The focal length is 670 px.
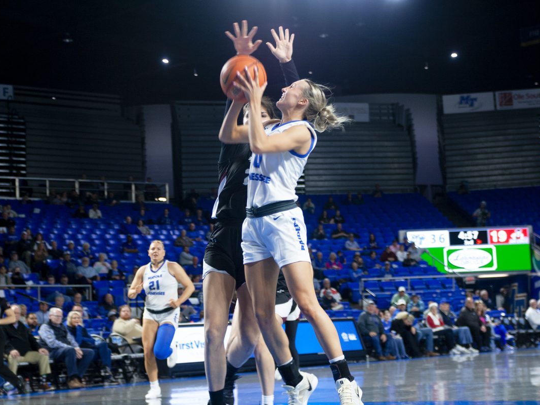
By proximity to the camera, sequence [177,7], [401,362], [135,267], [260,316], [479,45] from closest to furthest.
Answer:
[260,316] → [401,362] → [135,267] → [177,7] → [479,45]

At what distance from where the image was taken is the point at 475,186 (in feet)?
101

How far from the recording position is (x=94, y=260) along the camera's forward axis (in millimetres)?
18374

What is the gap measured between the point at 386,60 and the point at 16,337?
2040 cm

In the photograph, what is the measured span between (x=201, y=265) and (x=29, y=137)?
1048 centimetres

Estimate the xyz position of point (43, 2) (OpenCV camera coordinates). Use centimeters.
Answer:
(-680, -600, 2008)

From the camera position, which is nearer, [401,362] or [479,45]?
[401,362]

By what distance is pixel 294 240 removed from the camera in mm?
4393

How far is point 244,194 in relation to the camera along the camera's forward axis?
5.21 m

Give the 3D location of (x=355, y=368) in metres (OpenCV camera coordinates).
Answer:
(1.69, 3.28, 13.15)

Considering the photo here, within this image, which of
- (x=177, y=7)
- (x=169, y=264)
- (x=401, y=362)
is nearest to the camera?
(x=169, y=264)

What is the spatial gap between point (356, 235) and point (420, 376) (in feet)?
48.0

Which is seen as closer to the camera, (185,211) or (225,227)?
(225,227)

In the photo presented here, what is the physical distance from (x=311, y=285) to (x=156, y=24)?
772 inches

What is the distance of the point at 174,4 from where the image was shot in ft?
68.2

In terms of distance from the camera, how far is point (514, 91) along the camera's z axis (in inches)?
1212

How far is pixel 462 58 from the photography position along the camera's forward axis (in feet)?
91.2

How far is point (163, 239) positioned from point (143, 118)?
9.11m

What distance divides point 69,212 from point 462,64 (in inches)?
687

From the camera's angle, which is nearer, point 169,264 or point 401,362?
point 169,264

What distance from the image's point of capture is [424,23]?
78.5ft

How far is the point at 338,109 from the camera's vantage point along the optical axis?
1172 inches

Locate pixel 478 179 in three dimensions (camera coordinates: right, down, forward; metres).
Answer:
(9.74, -1.08, 30.95)
